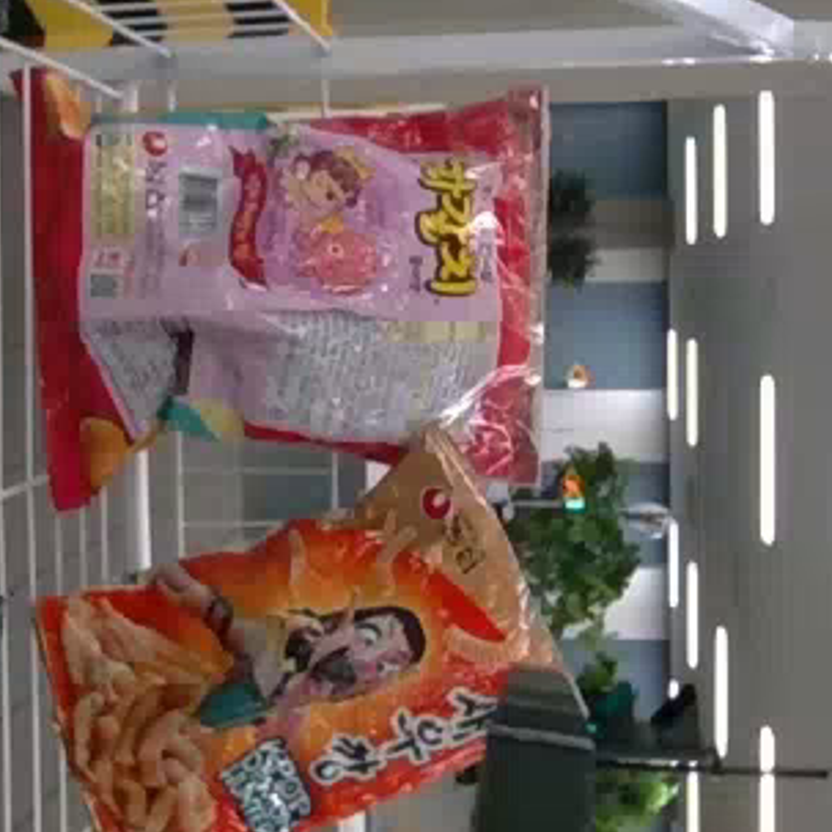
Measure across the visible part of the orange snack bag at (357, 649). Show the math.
Physical size ≈ 20.4 cm
Endpoints: (75, 773), (520, 578)
Size in pixels = sqrt((520 - 75)^2 + (773 - 578)^2) = 486 px
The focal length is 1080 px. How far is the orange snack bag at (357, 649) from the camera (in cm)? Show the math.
Depth = focal length * physical size / size in pixels = 1080 * 20.4 / 486 = 45.3 cm
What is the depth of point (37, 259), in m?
0.425
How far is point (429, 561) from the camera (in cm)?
44.6
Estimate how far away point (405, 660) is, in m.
0.445
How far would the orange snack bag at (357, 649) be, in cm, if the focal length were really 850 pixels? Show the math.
Depth = focal length * physical size / size in pixels = 850 * 20.4 / 486 = 35.7 cm
